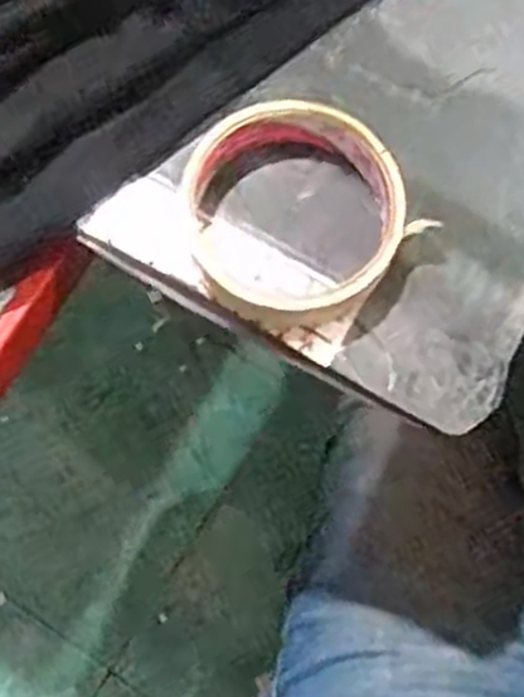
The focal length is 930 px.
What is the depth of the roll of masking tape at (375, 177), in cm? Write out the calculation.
Edges: (228, 115), (356, 303)
Real size ≈ 9.1 cm
Apparent size = √((356 - 228)² + (303 - 115)²) = 227 px
Depth = focal length × real size / apparent size = 930 × 9.1 / 227 = 37.3 cm
